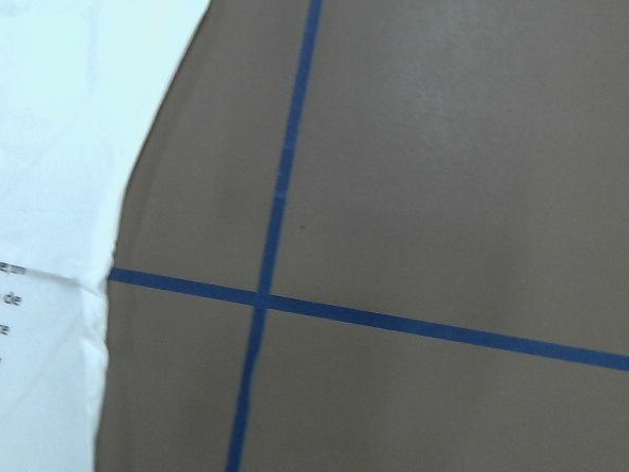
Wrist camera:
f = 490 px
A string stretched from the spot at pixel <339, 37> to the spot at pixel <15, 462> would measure 39.4 cm.
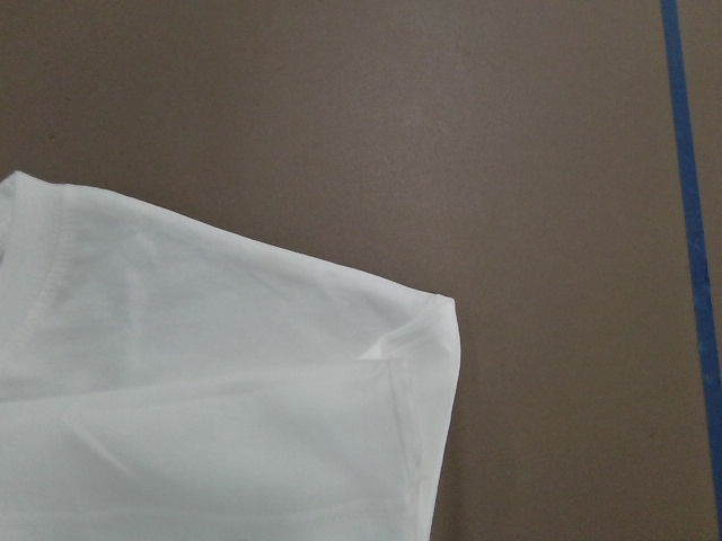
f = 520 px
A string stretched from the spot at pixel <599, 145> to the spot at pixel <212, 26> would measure 21.3 cm.
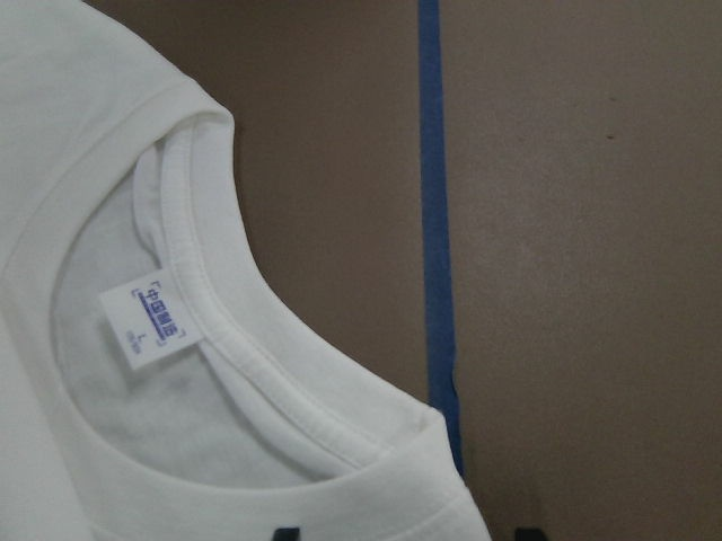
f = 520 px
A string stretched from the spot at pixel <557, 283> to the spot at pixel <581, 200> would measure 3.9 cm.
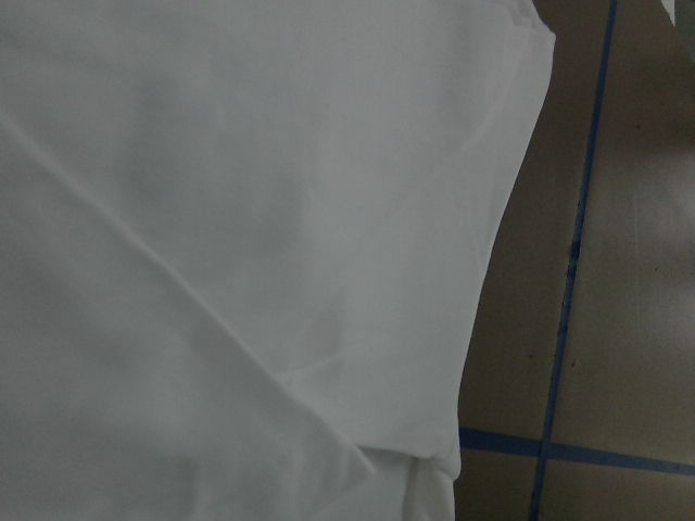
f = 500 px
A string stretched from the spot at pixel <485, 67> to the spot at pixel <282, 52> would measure 13.3 cm.
